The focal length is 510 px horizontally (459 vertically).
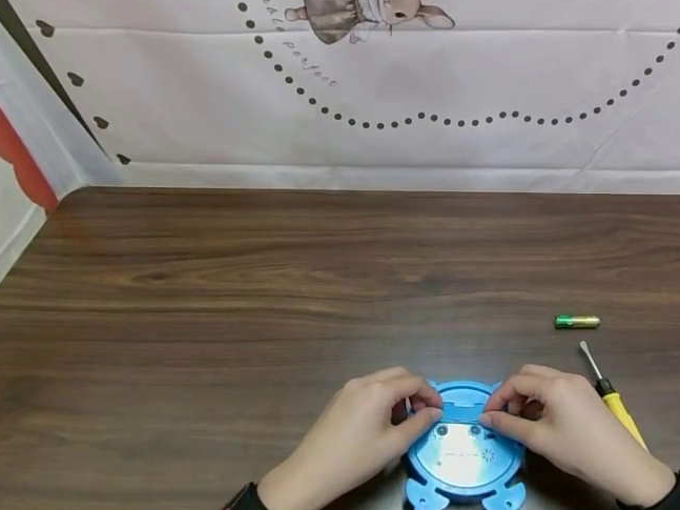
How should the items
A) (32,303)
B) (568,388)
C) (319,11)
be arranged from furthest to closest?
(32,303) > (319,11) > (568,388)

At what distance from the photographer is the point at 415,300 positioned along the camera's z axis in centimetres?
58.0

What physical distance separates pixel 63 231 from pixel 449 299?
1.648ft

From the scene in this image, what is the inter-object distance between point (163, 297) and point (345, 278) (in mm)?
205

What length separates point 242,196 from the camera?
2.493ft

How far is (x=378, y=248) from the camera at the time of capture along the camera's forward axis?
64.1cm

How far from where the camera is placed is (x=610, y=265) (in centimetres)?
57.5

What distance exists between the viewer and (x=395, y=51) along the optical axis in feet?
1.827

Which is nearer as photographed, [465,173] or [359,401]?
[359,401]

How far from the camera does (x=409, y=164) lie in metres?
0.674

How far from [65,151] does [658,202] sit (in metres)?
0.787

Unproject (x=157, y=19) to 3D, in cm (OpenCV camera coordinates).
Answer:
(-18.4, -27.0, 55.6)

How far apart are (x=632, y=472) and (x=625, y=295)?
265mm

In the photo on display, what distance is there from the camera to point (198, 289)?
2.078 ft

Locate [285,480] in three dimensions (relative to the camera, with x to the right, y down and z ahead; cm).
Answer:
(-3.6, 17.6, 38.5)

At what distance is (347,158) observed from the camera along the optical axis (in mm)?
674

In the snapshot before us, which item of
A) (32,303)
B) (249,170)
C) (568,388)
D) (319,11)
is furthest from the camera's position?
(249,170)

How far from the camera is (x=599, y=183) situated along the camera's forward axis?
0.650 metres

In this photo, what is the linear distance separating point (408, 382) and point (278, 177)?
1.326 ft

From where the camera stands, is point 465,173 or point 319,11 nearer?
point 319,11

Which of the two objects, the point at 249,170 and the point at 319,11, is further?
the point at 249,170

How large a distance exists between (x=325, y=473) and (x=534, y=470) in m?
0.196

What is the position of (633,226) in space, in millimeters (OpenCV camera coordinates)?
(381, -40, 611)
